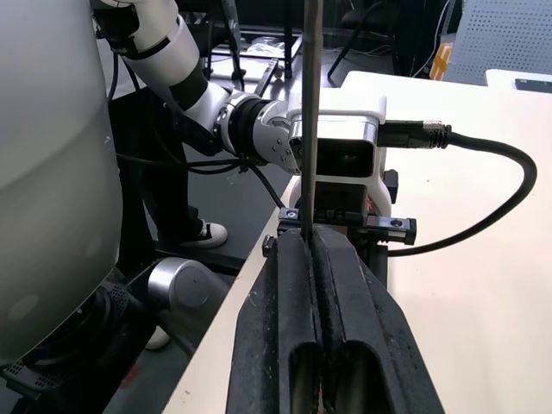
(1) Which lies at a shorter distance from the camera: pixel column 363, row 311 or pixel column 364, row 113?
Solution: Pixel column 363, row 311
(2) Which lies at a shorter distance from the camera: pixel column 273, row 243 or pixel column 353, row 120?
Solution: Pixel column 273, row 243
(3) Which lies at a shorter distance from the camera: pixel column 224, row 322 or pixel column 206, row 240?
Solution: Pixel column 224, row 322
